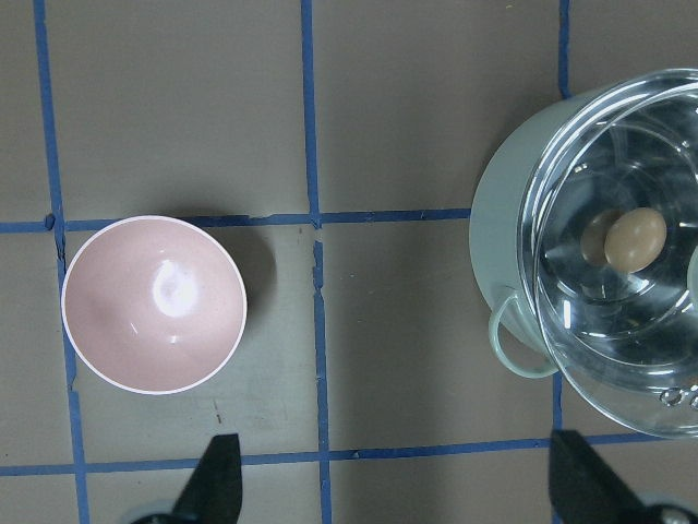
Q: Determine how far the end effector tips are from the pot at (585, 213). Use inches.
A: 14.7 inches.
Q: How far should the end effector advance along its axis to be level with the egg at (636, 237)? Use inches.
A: 10.5 inches.
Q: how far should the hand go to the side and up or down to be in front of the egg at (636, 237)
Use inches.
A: Right by 8.8 inches, up by 2.0 inches.
